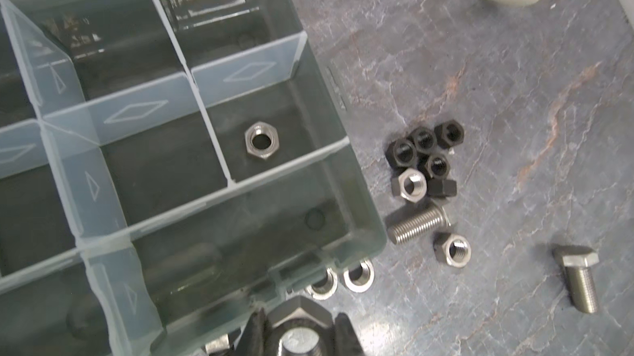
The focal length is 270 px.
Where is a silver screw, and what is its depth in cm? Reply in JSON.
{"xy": [576, 258], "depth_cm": 22.1}
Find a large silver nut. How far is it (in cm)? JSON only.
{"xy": [453, 246], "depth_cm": 22.0}
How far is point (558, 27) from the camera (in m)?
0.279
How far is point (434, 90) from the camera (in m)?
0.240
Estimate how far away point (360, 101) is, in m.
0.226
